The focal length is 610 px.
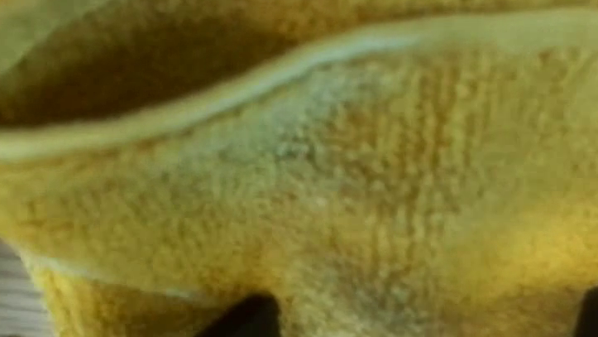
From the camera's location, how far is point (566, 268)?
0.436ft

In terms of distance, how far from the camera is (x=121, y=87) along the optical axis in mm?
111

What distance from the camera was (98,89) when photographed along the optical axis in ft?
0.36

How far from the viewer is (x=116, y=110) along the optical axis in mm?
112

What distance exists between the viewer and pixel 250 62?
0.356ft

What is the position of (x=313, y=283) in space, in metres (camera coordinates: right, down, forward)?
(0.003, 0.025, 0.133)

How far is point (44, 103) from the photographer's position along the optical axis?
11.1cm

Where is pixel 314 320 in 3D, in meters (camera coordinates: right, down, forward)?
(0.004, 0.035, 0.137)

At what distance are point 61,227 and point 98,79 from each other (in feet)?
0.10

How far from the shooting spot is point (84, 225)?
0.394 ft

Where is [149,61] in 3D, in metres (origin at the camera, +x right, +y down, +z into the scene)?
(-0.026, -0.019, 0.109)

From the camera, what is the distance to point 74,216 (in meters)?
0.12

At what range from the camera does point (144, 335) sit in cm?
13.7
